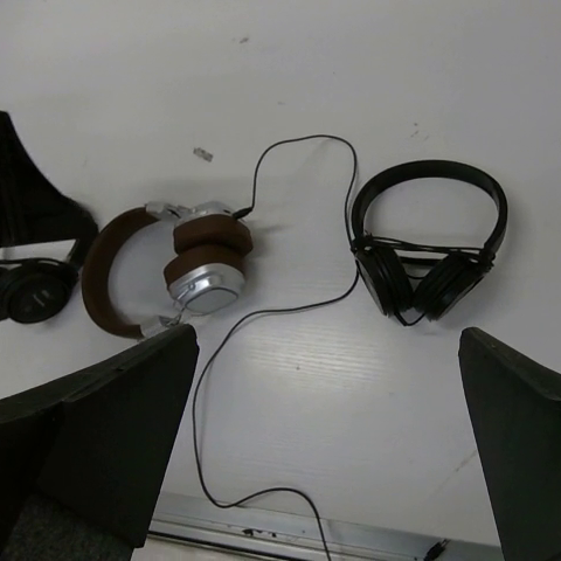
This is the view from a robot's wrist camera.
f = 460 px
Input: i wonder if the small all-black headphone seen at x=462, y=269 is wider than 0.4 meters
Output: No
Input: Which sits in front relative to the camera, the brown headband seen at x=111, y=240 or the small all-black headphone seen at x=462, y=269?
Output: The small all-black headphone
